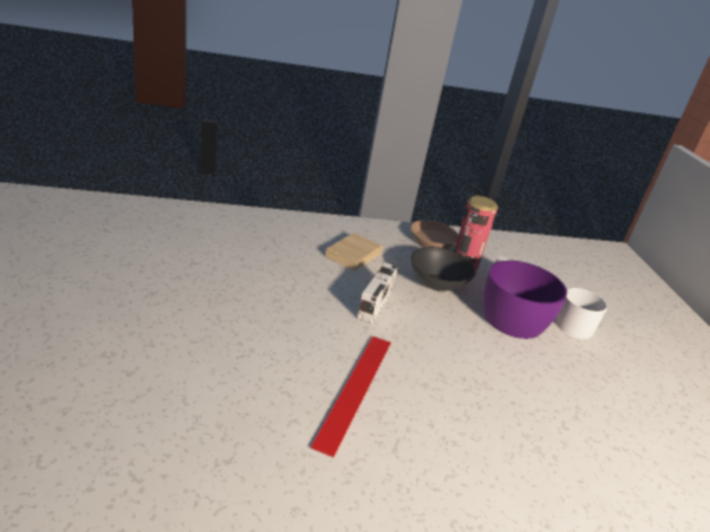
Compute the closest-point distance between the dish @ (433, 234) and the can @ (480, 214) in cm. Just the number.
1.9

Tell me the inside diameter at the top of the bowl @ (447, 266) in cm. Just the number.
10.8

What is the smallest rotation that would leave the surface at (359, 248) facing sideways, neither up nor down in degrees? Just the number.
89

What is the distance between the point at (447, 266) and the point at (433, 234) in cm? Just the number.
14.4

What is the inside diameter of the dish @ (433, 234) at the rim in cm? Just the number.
9.4

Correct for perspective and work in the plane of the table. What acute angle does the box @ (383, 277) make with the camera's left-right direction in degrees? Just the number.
69

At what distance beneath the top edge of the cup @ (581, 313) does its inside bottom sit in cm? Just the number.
4.9

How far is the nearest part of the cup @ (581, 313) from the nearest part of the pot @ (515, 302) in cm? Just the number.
1.1

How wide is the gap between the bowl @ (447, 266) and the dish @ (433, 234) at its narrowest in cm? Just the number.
5.7

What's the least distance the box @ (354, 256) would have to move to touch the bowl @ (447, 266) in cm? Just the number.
7.3

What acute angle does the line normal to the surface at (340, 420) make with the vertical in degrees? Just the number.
0

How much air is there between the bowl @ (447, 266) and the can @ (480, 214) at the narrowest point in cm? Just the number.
1.8

